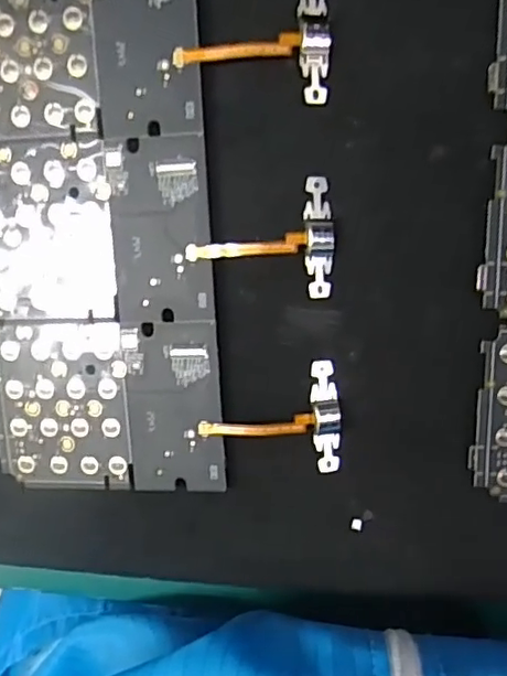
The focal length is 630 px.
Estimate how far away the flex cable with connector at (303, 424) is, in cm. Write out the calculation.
Opposite edges: (197, 426), (342, 426)
Physical size: about 4.6 cm
Apparent size = 342 - 197 = 145 px
Depth = focal length * physical size / apparent size = 630 * 4.6 / 145 = 20.0 cm
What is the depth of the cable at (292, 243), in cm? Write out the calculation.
Opposite edges: (185, 251), (334, 250)
Physical size: about 4.5 cm
Apparent size = sqrt((334 - 185)^2 + (251 - 250)^2) = 149 px
Depth = focal length * physical size / apparent size = 630 * 4.5 / 149 = 19.0 cm
